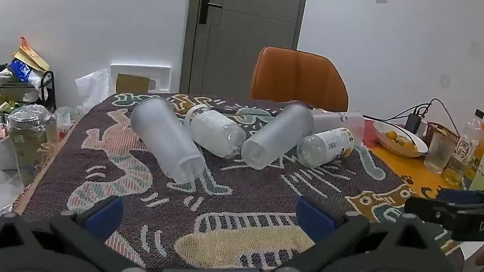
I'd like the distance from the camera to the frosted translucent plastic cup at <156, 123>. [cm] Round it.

About 42 cm.

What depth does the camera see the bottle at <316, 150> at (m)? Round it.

About 0.45 m.

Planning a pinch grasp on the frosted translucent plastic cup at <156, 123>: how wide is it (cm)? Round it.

About 7 cm.

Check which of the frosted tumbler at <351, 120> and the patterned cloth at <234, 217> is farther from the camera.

The frosted tumbler.

